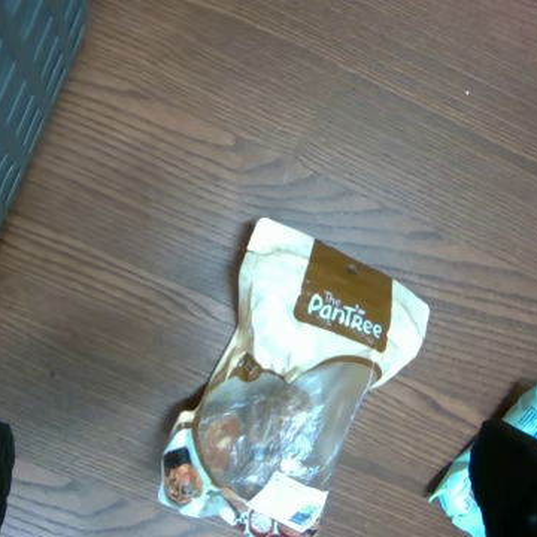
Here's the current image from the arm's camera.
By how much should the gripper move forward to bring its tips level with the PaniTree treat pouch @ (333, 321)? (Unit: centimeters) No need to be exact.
Around 21 cm
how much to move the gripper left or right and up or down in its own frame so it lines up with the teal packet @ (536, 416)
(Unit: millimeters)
Right by 231 mm and down by 194 mm
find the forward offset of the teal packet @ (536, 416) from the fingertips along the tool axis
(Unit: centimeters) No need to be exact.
Around 21 cm
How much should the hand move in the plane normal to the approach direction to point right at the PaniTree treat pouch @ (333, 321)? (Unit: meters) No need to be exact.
Right by 0.06 m and down by 0.10 m
